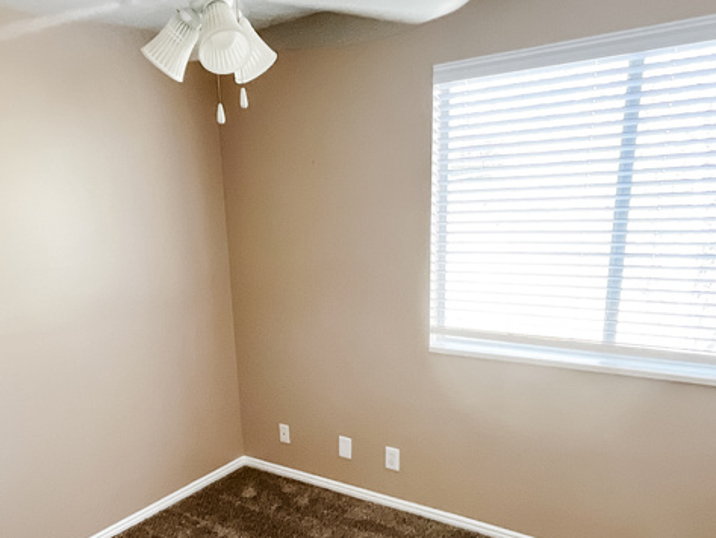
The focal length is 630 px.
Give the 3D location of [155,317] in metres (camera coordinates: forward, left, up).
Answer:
(3.02, 1.02, -0.25)

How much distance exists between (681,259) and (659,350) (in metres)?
0.33

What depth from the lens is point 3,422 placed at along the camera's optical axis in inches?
92.0

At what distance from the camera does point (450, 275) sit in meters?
2.92

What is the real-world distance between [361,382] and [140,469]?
1.21 metres

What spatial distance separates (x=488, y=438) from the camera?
285cm

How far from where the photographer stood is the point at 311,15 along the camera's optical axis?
3.04 metres

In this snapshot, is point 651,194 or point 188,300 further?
point 188,300

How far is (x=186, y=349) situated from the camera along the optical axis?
3.21m

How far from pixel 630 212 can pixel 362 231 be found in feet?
3.59

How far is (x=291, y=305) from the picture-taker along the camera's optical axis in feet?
10.8

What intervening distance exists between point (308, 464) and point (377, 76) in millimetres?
1973

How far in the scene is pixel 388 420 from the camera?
3.11 meters

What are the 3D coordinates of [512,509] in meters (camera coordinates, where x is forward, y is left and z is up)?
(2.82, -0.68, -1.10)

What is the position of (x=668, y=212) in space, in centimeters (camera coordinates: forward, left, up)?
(243, -104, 15)

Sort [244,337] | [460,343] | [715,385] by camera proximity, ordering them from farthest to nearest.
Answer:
[244,337] → [460,343] → [715,385]

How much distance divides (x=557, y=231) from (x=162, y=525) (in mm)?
2242

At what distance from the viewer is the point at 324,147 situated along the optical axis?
10.1ft

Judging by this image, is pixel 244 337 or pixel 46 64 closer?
pixel 46 64

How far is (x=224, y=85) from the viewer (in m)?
3.37

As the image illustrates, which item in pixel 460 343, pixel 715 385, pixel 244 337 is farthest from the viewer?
pixel 244 337

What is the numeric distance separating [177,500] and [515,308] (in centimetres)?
196

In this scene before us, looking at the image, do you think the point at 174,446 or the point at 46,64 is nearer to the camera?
the point at 46,64
